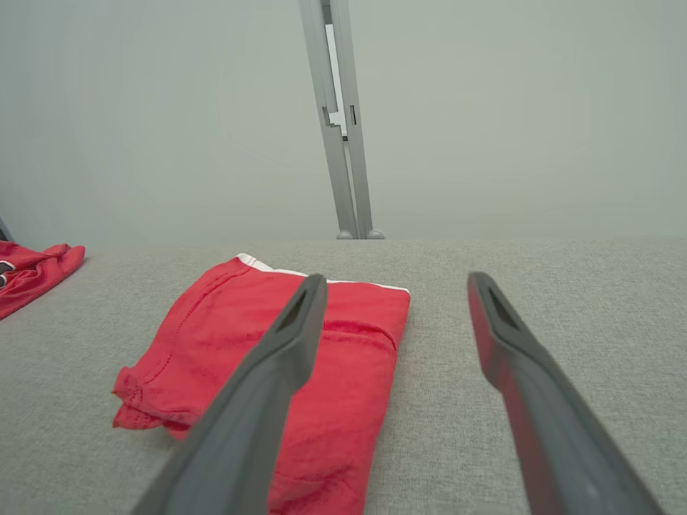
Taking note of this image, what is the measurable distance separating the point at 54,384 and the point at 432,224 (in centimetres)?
63.0

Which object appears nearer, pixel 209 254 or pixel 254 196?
pixel 209 254

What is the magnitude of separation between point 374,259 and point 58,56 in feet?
2.712

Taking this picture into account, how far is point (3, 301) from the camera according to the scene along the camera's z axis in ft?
1.372

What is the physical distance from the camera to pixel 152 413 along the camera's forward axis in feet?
0.678

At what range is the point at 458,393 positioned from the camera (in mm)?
227

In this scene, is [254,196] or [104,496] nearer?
[104,496]

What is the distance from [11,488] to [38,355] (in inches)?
5.46

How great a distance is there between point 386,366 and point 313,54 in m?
0.605

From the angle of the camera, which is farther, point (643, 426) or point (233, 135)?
point (233, 135)

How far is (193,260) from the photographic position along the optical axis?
47.2 cm

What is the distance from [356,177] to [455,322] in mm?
502

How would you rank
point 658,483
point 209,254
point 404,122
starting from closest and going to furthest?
point 658,483, point 209,254, point 404,122

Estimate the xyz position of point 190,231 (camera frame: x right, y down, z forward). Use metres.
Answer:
(-0.368, -0.064, 0.902)

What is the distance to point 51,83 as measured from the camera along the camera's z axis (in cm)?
79.5

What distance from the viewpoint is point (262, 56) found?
0.660 meters

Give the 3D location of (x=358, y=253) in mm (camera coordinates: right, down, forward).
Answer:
(19, -5, 430)

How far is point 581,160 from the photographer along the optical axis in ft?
1.968

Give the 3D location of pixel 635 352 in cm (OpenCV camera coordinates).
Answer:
(21.2, 7.0, 23.2)

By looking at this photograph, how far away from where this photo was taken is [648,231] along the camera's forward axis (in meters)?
0.627

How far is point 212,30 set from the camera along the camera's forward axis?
2.165ft

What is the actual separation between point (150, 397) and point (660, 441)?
0.958ft

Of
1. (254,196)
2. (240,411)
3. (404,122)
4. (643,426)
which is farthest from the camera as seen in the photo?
(254,196)
